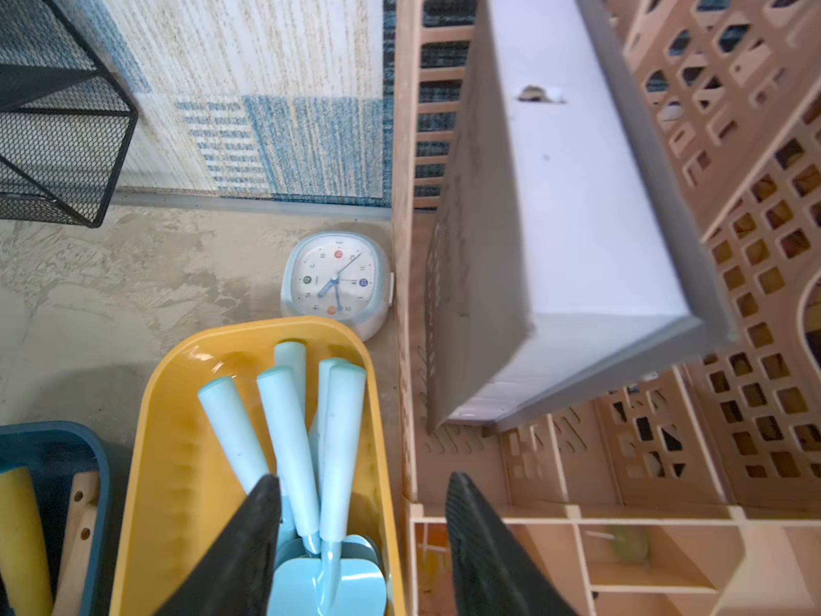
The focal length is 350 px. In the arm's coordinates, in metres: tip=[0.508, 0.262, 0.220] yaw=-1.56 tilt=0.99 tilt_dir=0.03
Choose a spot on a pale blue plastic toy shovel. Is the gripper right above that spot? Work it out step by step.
Pale blue plastic toy shovel: pixel (329, 584)
Going straight down, the gripper lands at: (370, 516)
Gap right in the picture ≈ -0.025 m
Gap up in the picture ≈ -0.036 m
Picture right, in the arm's axes = (cos(yaw), sin(yaw)) = (cos(-1.56), sin(-1.56)) = (0.011, -1.000)
Picture up, in the arm's axes = (-sin(yaw), cos(yaw)) = (1.000, 0.011)
Move = gap right * picture right + gap up * picture up = -0.025 * (0.011, -1.000) + (-0.036) * (1.000, 0.011) = (-0.036, 0.025) m
Goal = tip + move = (0.508, 0.262) + (-0.036, 0.025) = (0.472, 0.287) m
Distance to move = sqrt((-0.036)^2 + 0.025^2) = 0.044 m
Lined up (within 0.02 m)? 0.044 >= 0.02, so no
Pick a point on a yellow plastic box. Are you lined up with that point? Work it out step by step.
Yellow plastic box: pixel (185, 497)
Going straight down, the gripper lands at: (370, 516)
Gap right in the picture ≈ -0.139 m
Gap up in the picture ≈ 0.011 m
Picture right, in the arm's axes = (cos(yaw), sin(yaw)) = (cos(-1.56), sin(-1.56)) = (0.011, -1.000)
Picture up, in the arm's axes = (-sin(yaw), cos(yaw)) = (1.000, 0.011)
Move = gap right * picture right + gap up * picture up = -0.139 * (0.011, -1.000) + 0.011 * (1.000, 0.011) = (0.009, 0.139) m
Goal = tip + move = (0.508, 0.262) + (0.009, 0.139) = (0.517, 0.401) m
Distance to move = sqrt(0.009^2 + 0.139^2) = 0.139 m
Lined up (within 0.02 m)? 0.139 >= 0.02, so no
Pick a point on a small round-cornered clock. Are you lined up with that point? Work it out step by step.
Small round-cornered clock: pixel (335, 276)
Going straight down, the gripper lands at: (370, 516)
Gap right in the picture ≈ -0.030 m
Gap up in the picture ≈ 0.174 m
Picture right, in the arm's axes = (cos(yaw), sin(yaw)) = (cos(-1.56), sin(-1.56)) = (0.011, -1.000)
Picture up, in the arm's axes = (-sin(yaw), cos(yaw)) = (1.000, 0.011)
Move = gap right * picture right + gap up * picture up = -0.030 * (0.011, -1.000) + 0.174 * (1.000, 0.011) = (0.174, 0.032) m
Goal = tip + move = (0.508, 0.262) + (0.174, 0.032) = (0.682, 0.294) m
Distance to move = sqrt(0.174^2 + 0.032^2) = 0.177 m
Lined up (within 0.02 m)? 0.177 >= 0.02, so no
